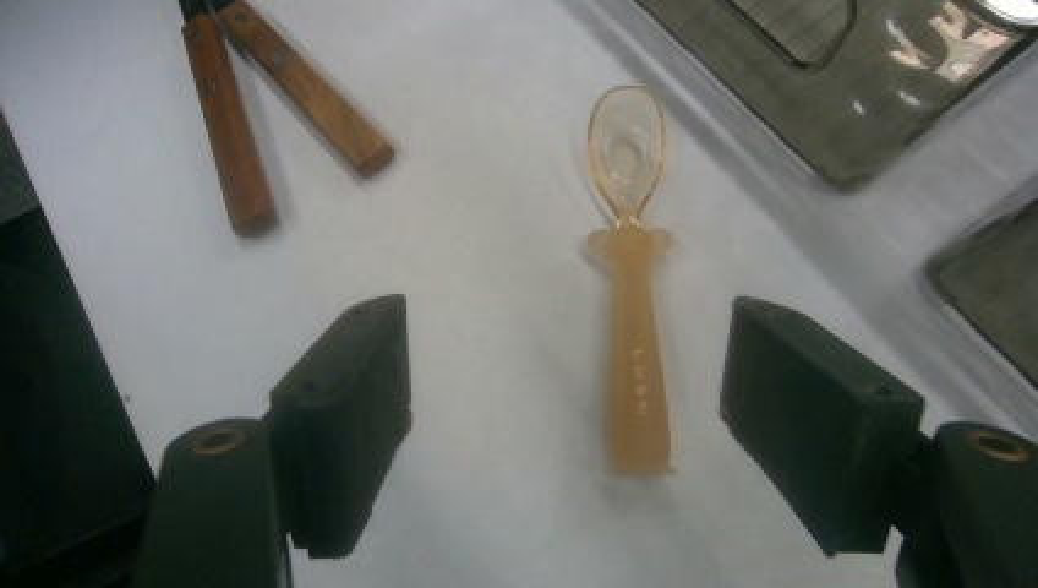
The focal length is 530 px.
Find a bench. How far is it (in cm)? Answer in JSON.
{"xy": [490, 246], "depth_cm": 18.8}
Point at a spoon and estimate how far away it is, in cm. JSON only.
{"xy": [637, 331], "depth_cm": 16.2}
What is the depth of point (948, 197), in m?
0.183
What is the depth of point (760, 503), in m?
0.159
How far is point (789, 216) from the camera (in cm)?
18.5
